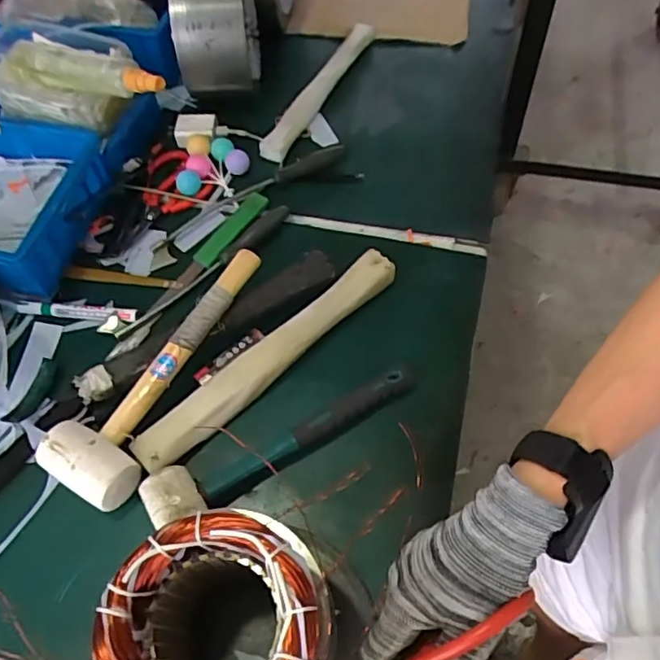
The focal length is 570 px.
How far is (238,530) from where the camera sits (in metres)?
0.36

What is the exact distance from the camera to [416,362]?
613 mm

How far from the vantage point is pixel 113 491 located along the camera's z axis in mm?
519

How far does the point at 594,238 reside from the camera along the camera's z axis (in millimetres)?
1582

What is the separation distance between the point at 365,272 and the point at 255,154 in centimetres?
23.4

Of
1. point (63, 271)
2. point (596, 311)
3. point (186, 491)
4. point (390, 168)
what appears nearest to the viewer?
point (186, 491)

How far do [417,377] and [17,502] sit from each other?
0.41 metres

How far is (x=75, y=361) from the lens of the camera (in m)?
0.64

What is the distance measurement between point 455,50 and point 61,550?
81.3 centimetres

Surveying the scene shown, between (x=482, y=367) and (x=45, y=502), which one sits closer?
(x=45, y=502)

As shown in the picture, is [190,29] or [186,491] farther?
[190,29]

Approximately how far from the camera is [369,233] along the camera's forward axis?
0.70 metres

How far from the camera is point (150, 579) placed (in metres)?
0.38

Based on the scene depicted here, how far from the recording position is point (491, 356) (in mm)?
1425

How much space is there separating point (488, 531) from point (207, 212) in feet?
1.75

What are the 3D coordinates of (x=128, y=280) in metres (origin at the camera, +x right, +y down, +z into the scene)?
(-0.233, -0.056, 0.674)

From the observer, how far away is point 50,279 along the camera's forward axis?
0.65 metres

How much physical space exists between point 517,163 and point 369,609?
1.30 m

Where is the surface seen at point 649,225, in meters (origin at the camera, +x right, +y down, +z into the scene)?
(0.888, -0.290, 1.603)

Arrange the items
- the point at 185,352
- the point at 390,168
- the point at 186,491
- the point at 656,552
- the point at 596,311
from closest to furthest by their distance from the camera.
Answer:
1. the point at 656,552
2. the point at 186,491
3. the point at 185,352
4. the point at 390,168
5. the point at 596,311

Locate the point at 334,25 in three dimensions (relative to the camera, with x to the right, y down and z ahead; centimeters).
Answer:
(0.7, -46.5, 91.4)

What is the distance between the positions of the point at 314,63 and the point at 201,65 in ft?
0.74

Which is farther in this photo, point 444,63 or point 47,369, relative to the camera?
point 444,63
